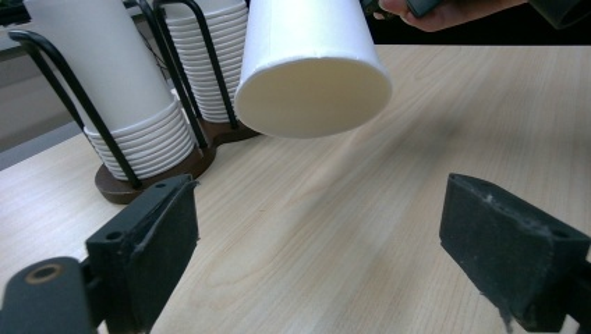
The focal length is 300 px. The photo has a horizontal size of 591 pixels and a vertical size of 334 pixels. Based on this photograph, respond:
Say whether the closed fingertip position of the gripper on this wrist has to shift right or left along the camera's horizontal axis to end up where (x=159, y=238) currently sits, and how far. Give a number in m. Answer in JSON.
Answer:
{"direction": "left", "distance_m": 0.042}

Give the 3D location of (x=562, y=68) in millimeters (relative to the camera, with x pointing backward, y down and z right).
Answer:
(-306, -100, 272)

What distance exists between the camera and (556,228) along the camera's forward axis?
0.063 m

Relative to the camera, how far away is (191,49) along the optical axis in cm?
26.3

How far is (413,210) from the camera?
7.26 inches

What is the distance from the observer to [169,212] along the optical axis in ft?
0.253

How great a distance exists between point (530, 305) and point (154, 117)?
23.6 centimetres

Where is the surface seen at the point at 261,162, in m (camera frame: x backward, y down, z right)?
(-0.257, -0.004, -0.029)

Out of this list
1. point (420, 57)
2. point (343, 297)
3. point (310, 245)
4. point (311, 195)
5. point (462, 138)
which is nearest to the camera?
point (343, 297)

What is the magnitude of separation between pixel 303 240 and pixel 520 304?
12.4cm

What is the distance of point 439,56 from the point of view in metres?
0.390

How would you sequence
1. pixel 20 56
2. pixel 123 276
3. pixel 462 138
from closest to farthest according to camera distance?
1. pixel 123 276
2. pixel 462 138
3. pixel 20 56

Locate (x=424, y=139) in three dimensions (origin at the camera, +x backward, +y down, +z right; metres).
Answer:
(-0.243, -0.022, 0.104)

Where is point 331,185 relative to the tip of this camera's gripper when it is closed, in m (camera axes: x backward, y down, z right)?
(-0.103, 0.006, 0.016)

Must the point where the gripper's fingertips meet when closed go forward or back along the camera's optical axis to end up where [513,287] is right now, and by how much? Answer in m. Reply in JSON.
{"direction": "back", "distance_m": 0.045}

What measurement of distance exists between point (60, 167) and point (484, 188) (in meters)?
0.382

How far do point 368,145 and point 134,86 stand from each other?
184 mm

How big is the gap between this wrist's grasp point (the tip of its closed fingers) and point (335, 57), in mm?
54

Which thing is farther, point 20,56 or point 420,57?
point 20,56

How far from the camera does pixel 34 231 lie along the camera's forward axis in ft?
0.768

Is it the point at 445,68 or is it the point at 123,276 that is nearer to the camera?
the point at 123,276

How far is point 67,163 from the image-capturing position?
323mm

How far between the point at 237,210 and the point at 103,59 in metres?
0.135

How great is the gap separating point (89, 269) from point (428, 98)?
310 mm

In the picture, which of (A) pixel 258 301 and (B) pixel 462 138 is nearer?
(A) pixel 258 301

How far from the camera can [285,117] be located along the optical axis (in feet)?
0.529

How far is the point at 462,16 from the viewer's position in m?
0.196
